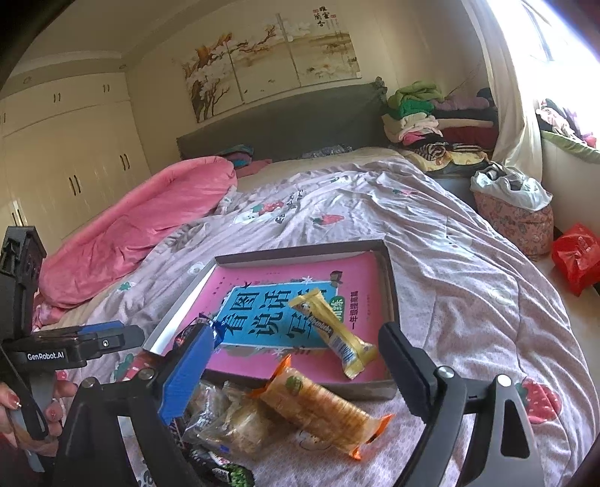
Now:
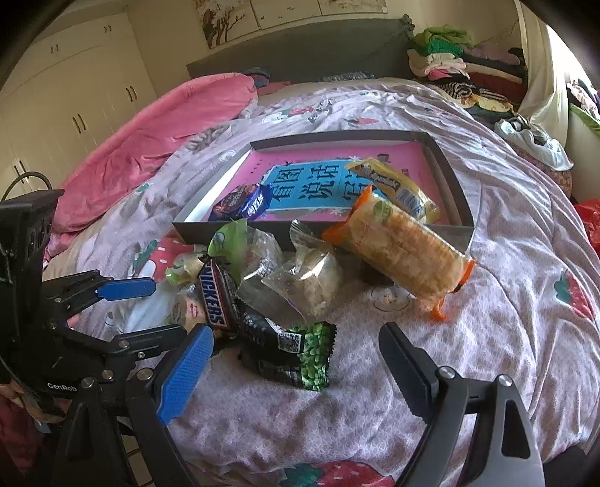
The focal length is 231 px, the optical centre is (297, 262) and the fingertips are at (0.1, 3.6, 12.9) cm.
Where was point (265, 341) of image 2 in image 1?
[205, 471]
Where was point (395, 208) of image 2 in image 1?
[306, 380]
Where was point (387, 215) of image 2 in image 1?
[298, 388]
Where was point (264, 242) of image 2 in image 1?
[205, 394]
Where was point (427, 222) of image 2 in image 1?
[353, 373]
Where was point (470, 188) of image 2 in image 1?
[422, 305]
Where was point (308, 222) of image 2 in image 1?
[242, 377]
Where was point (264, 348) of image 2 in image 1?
[205, 474]
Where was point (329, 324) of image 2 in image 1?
[248, 469]
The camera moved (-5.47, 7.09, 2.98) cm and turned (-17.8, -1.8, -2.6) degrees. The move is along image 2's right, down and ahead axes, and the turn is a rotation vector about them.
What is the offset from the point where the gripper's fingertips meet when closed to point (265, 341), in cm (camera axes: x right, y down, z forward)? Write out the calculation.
Match in image 1: (205, 471)
Lens distortion: too large to triangulate
Estimated depth ≈ 12.9 cm
Right of the camera ≈ -1.9 cm
Down from the camera ≈ 4.6 cm
From the fingertips = (right, down, depth) - fingertips = (-1.9, 4.6, 12.9) - (0.1, 3.6, 12.9) = (-2.0, 1.0, 0.0) cm
Between the fingers? maybe
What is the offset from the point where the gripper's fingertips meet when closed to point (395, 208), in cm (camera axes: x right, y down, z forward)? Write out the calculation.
Match in image 1: (306, 380)
Lens distortion: too large to triangulate
Estimated depth ≈ 13.6 cm
Right of the camera ≈ 6.3 cm
Down from the camera ≈ -3.5 cm
From the fingertips = (right, down, depth) - fingertips = (6.3, -3.5, 13.6) - (0.1, 3.6, 12.9) = (6.2, -7.1, 0.7) cm
Between the fingers? no
